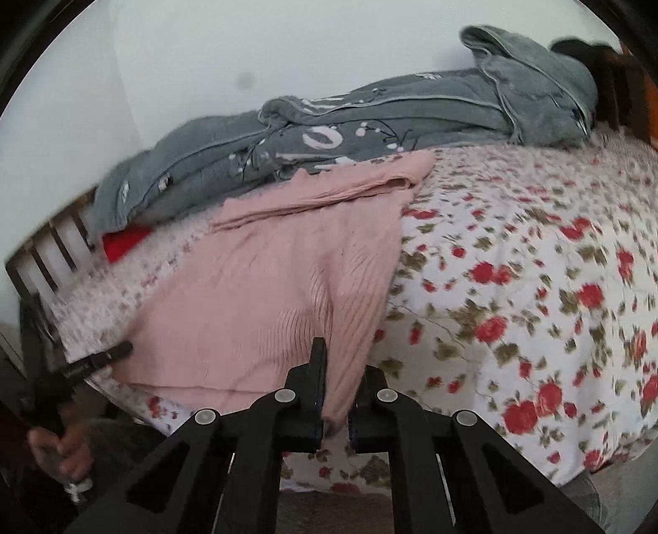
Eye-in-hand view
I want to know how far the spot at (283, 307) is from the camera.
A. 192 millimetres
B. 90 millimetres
A.
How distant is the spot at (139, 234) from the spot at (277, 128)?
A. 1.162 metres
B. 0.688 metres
B.
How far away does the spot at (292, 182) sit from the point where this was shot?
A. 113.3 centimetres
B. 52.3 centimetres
B.
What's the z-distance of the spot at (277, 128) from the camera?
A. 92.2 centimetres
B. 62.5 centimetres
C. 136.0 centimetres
B.
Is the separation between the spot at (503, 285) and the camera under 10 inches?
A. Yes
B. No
A.
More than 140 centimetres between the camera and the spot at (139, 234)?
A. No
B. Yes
A.
